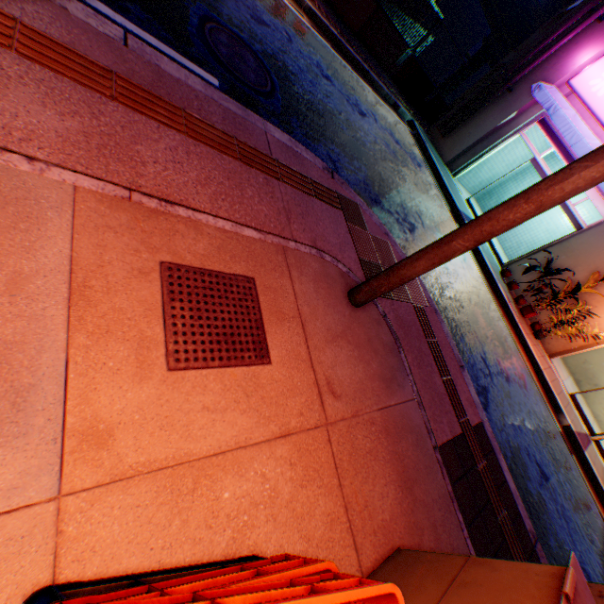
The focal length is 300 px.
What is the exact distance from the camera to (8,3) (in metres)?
1.83

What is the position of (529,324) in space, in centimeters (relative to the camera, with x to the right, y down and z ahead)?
(728, 71, 965)

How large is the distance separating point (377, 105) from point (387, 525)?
1060cm

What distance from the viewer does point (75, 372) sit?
1295 millimetres

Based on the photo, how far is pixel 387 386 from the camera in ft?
9.34

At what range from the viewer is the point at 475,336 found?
607 centimetres

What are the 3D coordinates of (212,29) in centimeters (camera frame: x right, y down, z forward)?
(-117, -357, 396)

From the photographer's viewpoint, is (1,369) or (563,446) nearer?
(1,369)

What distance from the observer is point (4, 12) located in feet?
5.80

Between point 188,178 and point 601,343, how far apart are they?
463 inches

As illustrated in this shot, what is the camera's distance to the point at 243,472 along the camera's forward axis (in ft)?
5.24

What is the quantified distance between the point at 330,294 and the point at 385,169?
5157 millimetres

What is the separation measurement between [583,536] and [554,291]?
6.11 metres

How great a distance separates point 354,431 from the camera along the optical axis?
2.29 m

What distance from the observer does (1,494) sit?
102 centimetres

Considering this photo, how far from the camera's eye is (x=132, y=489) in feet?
4.14

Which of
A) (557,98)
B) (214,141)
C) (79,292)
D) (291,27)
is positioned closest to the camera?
(79,292)

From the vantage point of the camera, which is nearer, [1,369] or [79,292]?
[1,369]

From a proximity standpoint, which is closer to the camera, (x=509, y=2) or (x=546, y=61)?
(x=546, y=61)

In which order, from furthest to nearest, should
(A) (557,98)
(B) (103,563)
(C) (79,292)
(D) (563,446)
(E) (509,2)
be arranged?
(E) (509,2), (A) (557,98), (D) (563,446), (C) (79,292), (B) (103,563)

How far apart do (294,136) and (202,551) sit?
456 cm

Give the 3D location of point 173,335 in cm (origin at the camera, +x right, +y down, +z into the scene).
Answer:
(-71, 18, 165)

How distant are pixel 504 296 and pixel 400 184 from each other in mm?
4848
